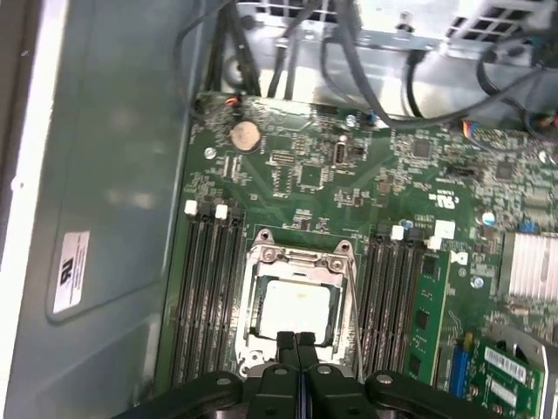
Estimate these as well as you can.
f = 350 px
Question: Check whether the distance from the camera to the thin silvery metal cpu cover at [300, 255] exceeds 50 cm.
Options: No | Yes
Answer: No

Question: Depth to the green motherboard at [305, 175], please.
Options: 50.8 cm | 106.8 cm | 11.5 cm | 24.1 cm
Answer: 24.1 cm

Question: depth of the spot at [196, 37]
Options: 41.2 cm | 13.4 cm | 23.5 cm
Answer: 23.5 cm

